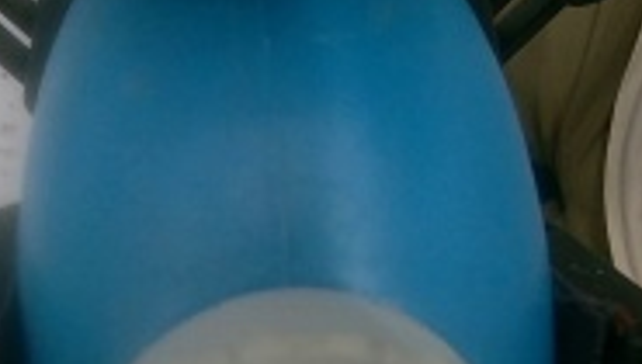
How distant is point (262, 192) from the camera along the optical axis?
6.6cm

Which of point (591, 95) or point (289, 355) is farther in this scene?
point (591, 95)

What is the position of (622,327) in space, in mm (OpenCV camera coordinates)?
(28, 14, 77)

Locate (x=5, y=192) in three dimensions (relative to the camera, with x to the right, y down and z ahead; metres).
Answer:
(-0.137, 0.004, 0.309)

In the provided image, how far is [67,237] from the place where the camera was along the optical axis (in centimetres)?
6.9

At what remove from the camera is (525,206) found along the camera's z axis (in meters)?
0.080

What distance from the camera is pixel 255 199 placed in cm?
6.6

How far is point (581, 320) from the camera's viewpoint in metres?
0.081

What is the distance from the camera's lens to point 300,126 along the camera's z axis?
68 mm

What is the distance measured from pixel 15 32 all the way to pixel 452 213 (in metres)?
0.087

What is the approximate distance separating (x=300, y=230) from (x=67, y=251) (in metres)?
0.023

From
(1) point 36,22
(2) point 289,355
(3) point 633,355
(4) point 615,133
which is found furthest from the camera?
(4) point 615,133

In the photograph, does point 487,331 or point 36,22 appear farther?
point 36,22

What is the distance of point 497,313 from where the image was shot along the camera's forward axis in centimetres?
7.5

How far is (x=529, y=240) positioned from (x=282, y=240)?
0.028m

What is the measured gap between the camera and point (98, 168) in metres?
0.069

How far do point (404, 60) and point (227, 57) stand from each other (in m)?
0.016

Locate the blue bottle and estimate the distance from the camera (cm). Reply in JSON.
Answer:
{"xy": [282, 136], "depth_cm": 6.7}
